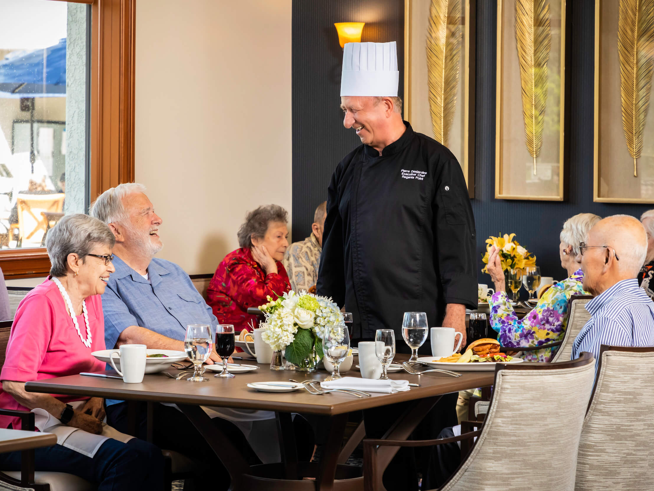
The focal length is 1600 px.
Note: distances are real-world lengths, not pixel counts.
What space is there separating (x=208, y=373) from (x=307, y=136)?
774 cm

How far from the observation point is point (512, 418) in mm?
3900

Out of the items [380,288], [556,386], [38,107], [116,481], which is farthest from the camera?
[38,107]

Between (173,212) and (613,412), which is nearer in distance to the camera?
(613,412)

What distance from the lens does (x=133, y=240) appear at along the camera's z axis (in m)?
6.57

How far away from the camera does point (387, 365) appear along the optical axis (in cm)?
457

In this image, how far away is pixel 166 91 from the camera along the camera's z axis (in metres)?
11.0

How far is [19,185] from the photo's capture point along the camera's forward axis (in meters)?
9.65

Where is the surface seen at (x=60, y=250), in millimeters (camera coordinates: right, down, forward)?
(-911, 18, 5483)

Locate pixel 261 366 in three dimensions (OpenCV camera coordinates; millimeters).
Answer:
(-213, 393, 5212)

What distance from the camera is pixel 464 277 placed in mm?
5896

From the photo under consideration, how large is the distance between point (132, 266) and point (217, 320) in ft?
3.60

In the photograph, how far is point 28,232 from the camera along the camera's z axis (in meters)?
9.67

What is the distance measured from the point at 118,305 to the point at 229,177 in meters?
5.70

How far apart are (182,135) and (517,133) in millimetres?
2358

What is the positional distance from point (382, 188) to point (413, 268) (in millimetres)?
349

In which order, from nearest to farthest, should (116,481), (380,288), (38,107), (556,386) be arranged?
(556,386), (116,481), (380,288), (38,107)

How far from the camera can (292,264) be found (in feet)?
35.9

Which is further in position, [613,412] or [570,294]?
[570,294]

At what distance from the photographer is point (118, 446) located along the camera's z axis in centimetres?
491

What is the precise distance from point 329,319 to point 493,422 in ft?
3.37

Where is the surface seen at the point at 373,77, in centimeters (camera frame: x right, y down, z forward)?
(18, -66, 632)

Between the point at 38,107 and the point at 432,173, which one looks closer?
the point at 432,173
